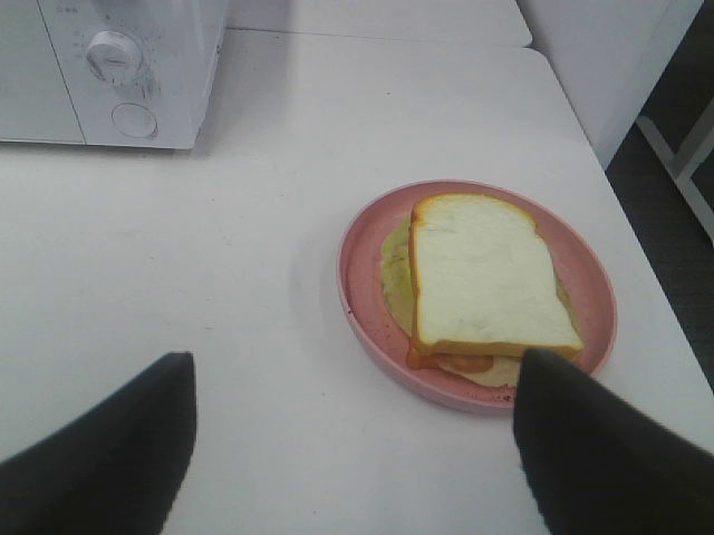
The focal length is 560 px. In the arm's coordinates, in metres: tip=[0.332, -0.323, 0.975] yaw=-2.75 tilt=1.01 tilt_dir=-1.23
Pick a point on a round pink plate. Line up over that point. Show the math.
Round pink plate: at (363, 260)
Going straight down, the gripper lands: below the picture
Gap right in the picture ≈ 0.033 m
Gap up in the picture ≈ 0.209 m
Picture right, in the arm's axes = (cos(yaw), sin(yaw)) = (cos(-2.75), sin(-2.75)) = (-0.924, -0.382)
Picture up, in the arm's axes = (-sin(yaw), cos(yaw)) = (0.382, -0.924)
Move = gap right × picture right + gap up × picture up = 0.033 × (-0.924, -0.382) + 0.209 × (0.382, -0.924) = (0.049, -0.206) m
Target = tip + move = (0.332, -0.323) + (0.049, -0.206) = (0.381, -0.529) m
Distance to move = √(0.049² + (-0.206)²) = 0.212 m
Lined up to begin with (within 0.02 m)? 0.212 ≥ 0.02, so no
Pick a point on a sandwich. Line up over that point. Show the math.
Sandwich: at (482, 278)
Going straight down, the gripper lands: below the picture
Gap right in the picture ≈ 0.112 m
Gap up in the picture ≈ 0.169 m
Picture right, in the arm's axes = (cos(yaw), sin(yaw)) = (cos(-2.75), sin(-2.75)) = (-0.924, -0.382)
Picture up, in the arm's axes = (-sin(yaw), cos(yaw)) = (0.382, -0.924)
Move = gap right × picture right + gap up × picture up = 0.112 × (-0.924, -0.382) + 0.169 × (0.382, -0.924) = (-0.039, -0.199) m
Target = tip + move = (0.332, -0.323) + (-0.039, -0.199) = (0.293, -0.522) m
Distance to move = √((-0.039)² + (-0.199)²) = 0.203 m
Lined up to begin with (within 0.02 m)? 0.203 ≥ 0.02, so no
